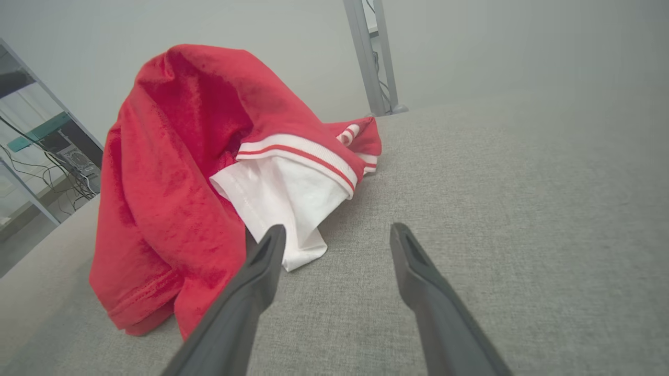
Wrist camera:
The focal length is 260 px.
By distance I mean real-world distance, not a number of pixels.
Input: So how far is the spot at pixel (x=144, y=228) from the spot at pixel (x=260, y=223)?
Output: about 7.4 centimeters
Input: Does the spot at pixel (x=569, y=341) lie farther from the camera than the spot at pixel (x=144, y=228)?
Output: no
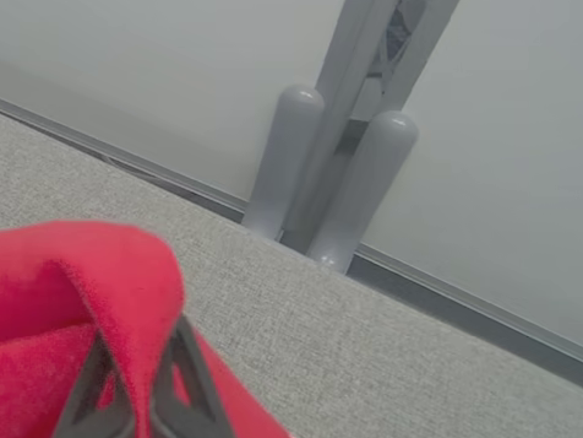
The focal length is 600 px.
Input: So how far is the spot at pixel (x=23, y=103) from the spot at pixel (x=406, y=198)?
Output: about 39.5 centimeters
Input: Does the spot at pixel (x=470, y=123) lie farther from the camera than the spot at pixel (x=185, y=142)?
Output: no
